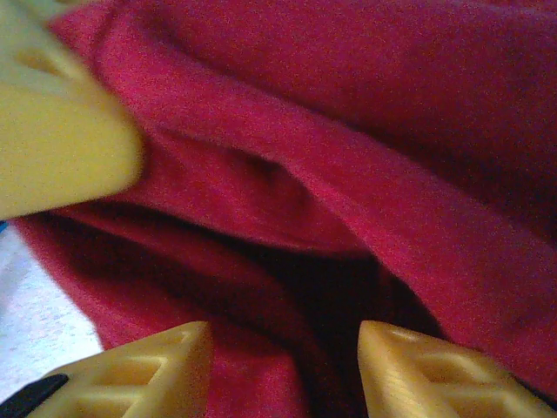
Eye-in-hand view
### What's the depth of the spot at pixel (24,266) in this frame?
0.429 metres

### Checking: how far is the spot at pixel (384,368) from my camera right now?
0.072 metres

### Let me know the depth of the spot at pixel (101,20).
0.058 metres

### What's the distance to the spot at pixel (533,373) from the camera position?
0.061 metres

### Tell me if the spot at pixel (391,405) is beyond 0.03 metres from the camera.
yes

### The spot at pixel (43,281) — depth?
0.383 metres

